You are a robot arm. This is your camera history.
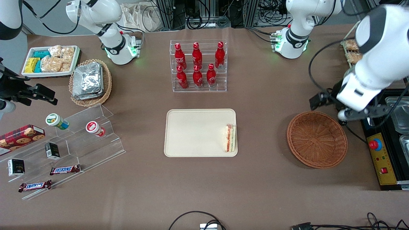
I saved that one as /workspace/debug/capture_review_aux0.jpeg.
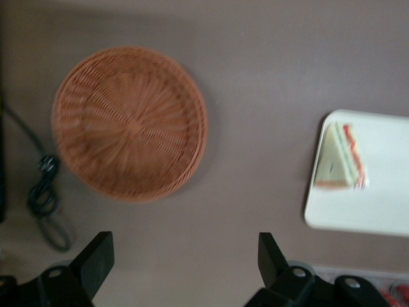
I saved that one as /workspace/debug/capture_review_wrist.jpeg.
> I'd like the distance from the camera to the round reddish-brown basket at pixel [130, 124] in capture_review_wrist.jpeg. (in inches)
About 20.1in.
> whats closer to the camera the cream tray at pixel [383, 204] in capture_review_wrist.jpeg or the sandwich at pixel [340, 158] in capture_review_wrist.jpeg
That would be the sandwich.
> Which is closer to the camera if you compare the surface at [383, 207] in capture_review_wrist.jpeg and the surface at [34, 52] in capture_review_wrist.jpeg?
The surface at [34, 52] in capture_review_wrist.jpeg is nearer.
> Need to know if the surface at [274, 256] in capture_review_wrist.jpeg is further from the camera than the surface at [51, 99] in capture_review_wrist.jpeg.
No
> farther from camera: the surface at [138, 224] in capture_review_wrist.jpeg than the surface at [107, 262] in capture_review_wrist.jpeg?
Yes
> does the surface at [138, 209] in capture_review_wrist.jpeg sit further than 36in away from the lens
No
